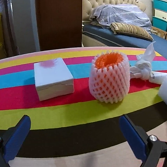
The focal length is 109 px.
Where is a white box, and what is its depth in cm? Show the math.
Location: (53, 81)
Edges: (35, 82), (71, 73)
Span in the image = sqrt((71 - 35)^2 + (82 - 73)^2) = 37 px
Physical span: about 6.6 cm
Depth = focal length * physical span / span in the image = 109 * 6.6 / 37 = 19.4 cm
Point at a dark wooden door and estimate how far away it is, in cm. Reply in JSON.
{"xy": [58, 9], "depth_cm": 49.4}
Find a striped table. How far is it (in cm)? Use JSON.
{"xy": [58, 116], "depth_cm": 16.8}
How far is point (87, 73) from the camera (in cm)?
26.0
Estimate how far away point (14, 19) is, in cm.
103.3
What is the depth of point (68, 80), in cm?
18.4
